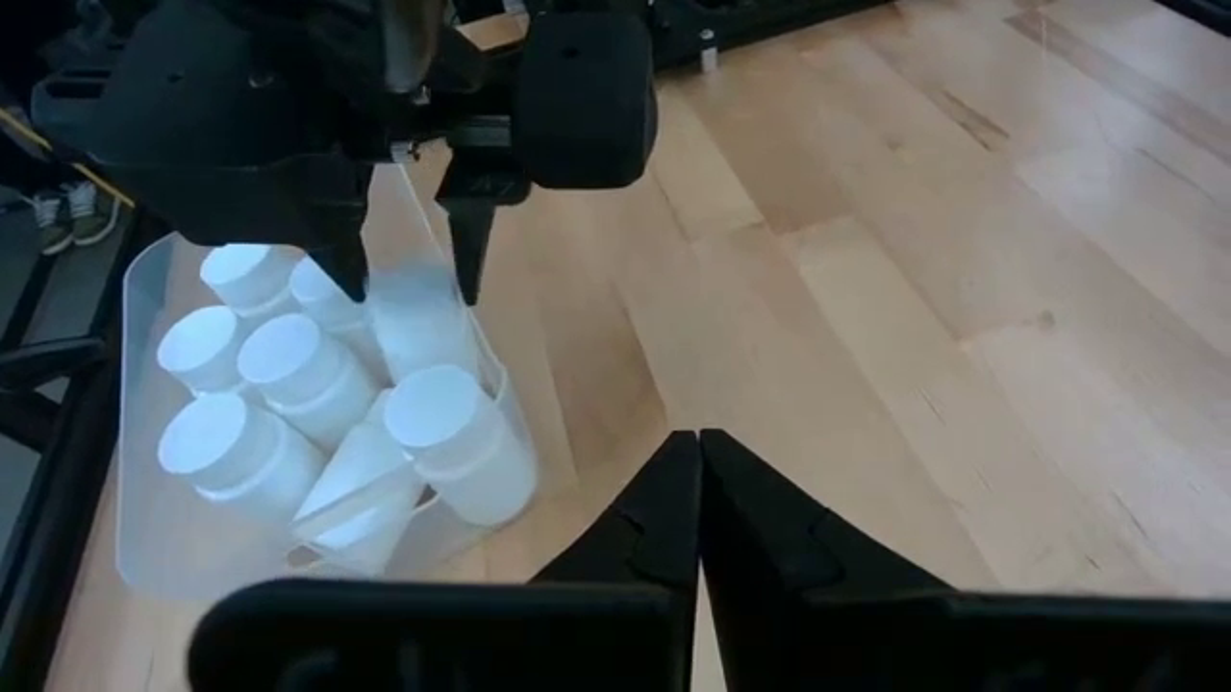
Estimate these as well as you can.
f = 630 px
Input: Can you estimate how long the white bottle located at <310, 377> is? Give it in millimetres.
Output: about 57 mm
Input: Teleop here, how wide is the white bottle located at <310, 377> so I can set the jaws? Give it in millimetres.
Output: about 38 mm
